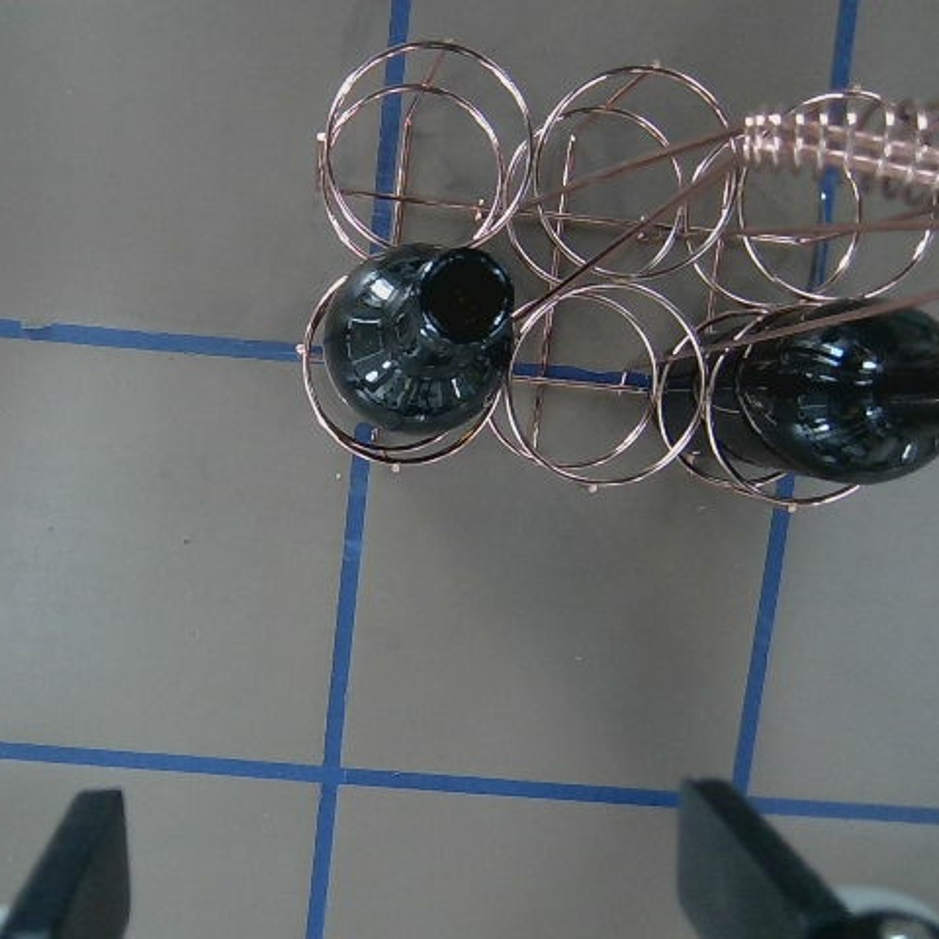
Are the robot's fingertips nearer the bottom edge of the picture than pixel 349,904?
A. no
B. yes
A
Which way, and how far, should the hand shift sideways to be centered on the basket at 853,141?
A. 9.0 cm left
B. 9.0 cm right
B
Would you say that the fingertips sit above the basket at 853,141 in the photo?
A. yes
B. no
B
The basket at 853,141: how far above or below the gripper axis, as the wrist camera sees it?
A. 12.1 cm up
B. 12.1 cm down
A
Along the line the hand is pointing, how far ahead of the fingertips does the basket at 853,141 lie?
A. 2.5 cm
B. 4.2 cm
A
